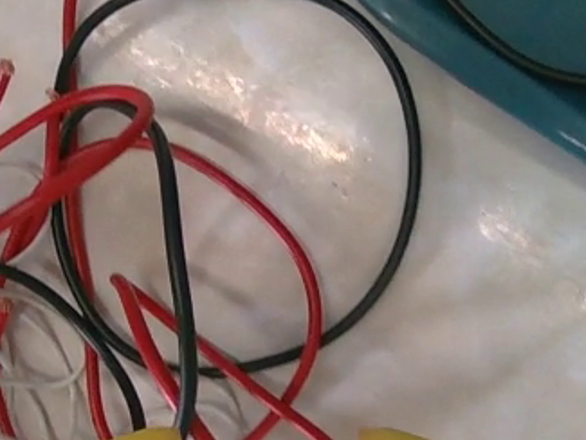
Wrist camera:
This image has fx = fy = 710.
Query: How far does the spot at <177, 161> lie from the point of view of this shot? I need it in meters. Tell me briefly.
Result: Measured from the camera, the spot at <177, 161> is 0.179 meters away.
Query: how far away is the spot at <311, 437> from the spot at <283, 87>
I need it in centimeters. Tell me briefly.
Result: Measured point to point, the spot at <283, 87> and the spot at <311, 437> are 8.6 centimeters apart.
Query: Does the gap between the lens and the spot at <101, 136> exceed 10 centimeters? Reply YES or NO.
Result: YES.
